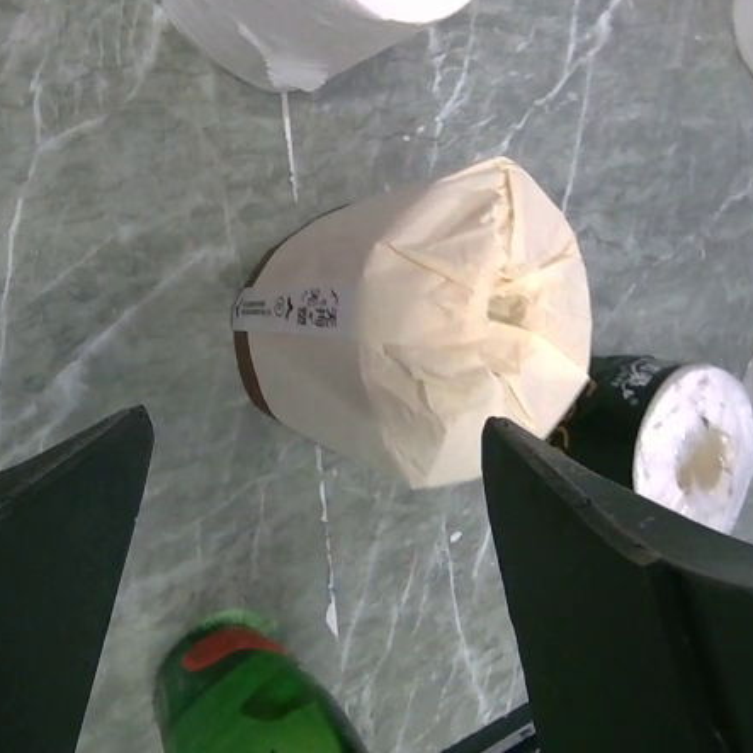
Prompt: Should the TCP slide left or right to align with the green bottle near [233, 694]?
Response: left

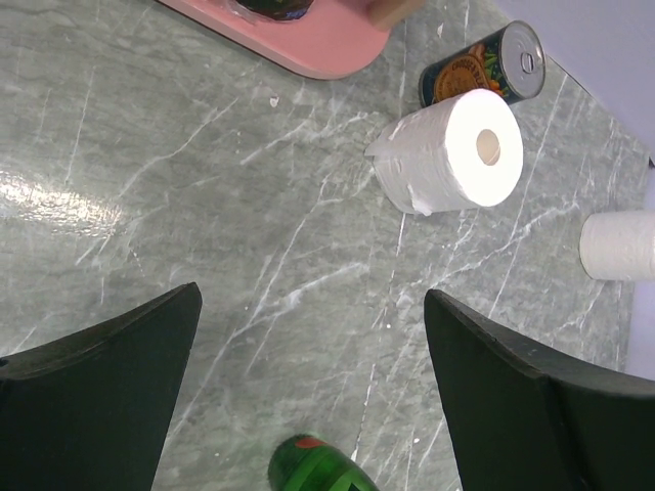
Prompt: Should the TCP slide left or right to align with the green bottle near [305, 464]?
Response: left

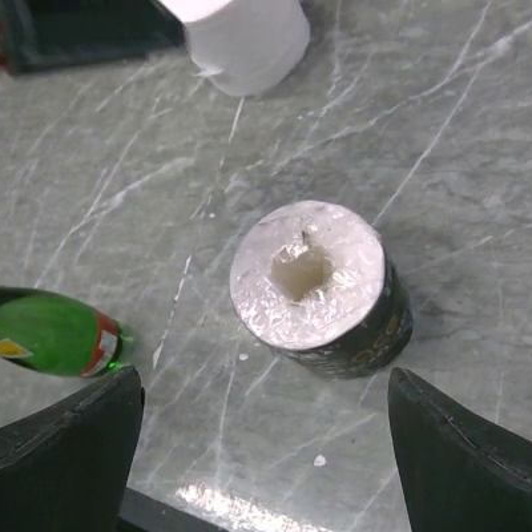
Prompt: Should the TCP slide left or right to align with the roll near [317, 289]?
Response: right

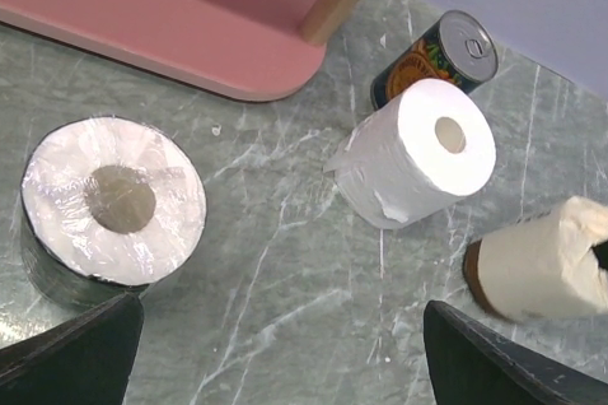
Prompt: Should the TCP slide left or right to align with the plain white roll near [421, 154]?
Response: right

